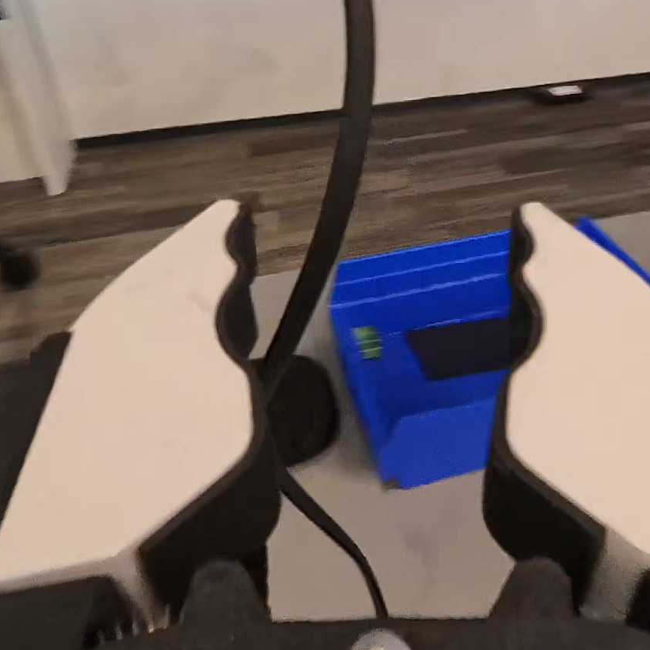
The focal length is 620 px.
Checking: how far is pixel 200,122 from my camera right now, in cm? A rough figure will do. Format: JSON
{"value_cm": 285}
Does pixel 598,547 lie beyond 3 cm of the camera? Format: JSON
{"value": true}
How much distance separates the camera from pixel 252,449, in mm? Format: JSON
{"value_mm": 77}
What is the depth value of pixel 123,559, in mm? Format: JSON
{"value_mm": 69}
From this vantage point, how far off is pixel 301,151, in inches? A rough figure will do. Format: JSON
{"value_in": 107}
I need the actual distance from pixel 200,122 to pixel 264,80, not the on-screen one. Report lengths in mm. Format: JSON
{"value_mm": 358}
